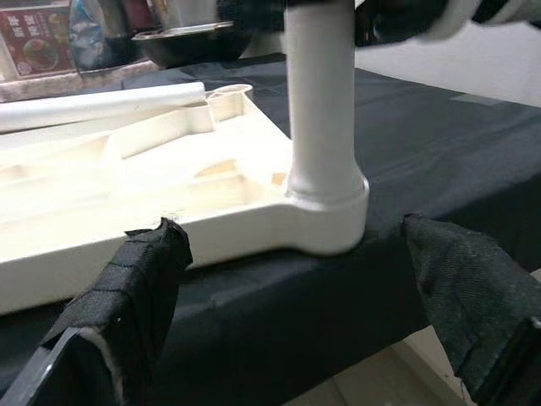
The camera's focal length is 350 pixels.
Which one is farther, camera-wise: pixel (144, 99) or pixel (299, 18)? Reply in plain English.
Pixel (144, 99) is further.
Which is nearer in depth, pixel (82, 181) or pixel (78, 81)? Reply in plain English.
Pixel (82, 181) is nearer.
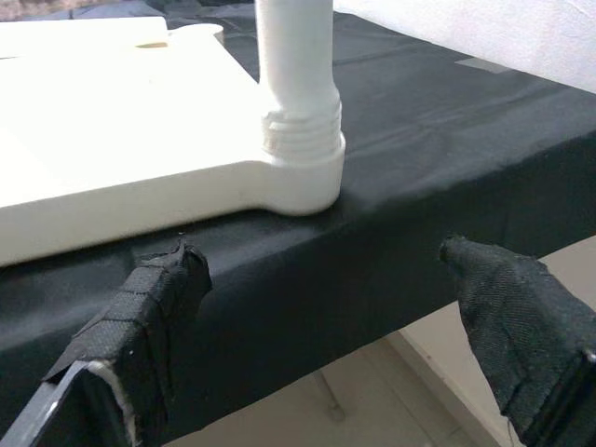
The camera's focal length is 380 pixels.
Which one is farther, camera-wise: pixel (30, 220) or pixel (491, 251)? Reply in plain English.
Pixel (30, 220) is further.
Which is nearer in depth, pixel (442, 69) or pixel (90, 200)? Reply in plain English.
Pixel (90, 200) is nearer.
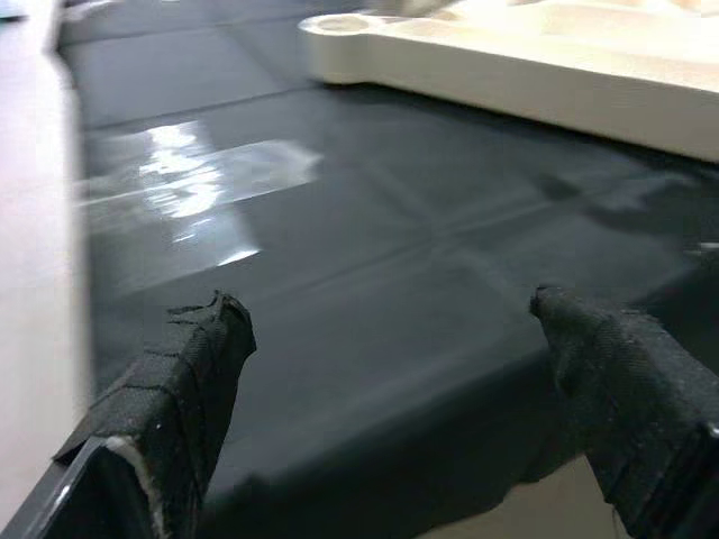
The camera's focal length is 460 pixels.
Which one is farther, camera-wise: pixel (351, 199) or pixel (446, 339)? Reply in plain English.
Pixel (351, 199) is further.
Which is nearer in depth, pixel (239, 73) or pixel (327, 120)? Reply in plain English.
Pixel (327, 120) is nearer.
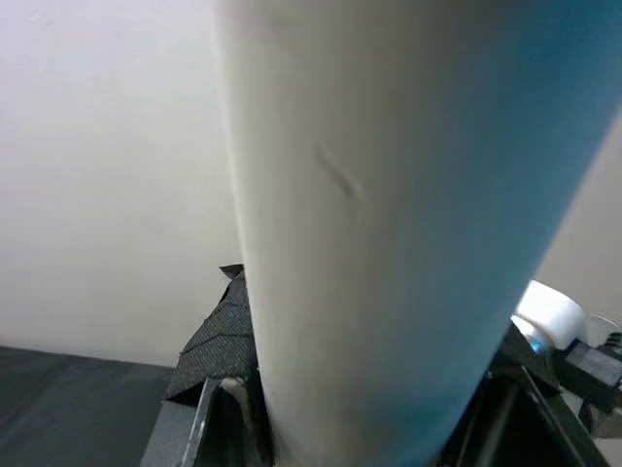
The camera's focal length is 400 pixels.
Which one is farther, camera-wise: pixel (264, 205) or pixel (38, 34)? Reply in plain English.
Pixel (38, 34) is further.
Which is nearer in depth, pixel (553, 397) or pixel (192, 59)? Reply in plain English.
Pixel (553, 397) is nearer.
